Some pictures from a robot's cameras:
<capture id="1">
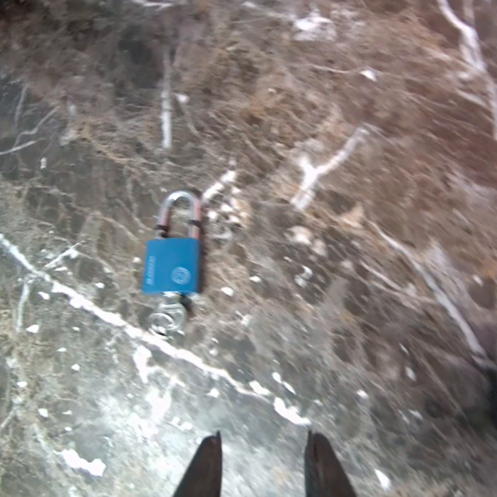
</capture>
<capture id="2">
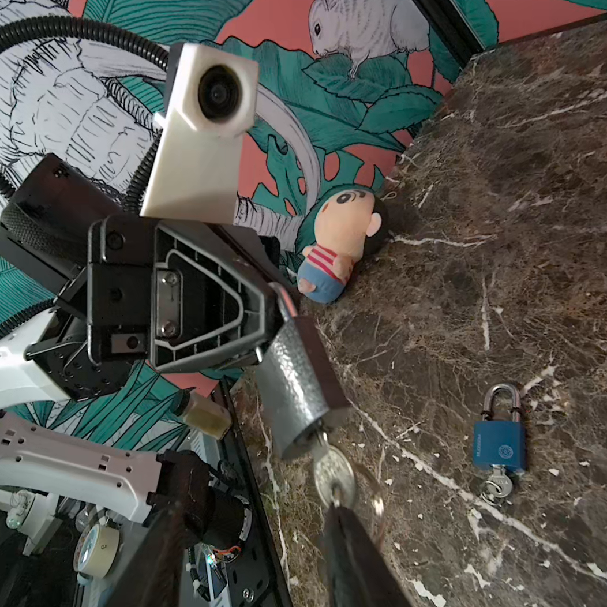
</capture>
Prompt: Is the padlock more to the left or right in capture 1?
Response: Left

